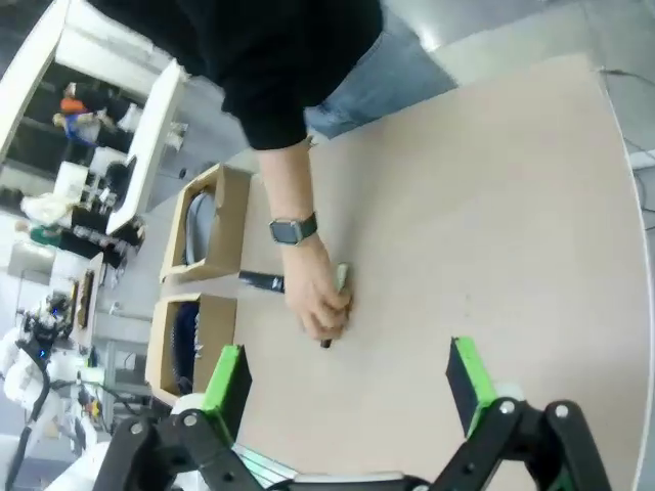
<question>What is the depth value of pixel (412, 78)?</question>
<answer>61.1 cm.</answer>
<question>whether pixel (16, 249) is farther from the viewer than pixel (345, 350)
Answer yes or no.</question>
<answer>Yes.</answer>
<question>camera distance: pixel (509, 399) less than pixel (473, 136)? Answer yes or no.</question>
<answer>Yes.</answer>
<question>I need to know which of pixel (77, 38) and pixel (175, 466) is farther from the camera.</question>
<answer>Pixel (77, 38).</answer>
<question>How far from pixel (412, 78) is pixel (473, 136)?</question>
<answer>22.0 cm.</answer>
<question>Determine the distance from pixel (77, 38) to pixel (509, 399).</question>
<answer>604.8 cm.</answer>
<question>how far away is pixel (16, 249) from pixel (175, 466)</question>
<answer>673.8 cm.</answer>
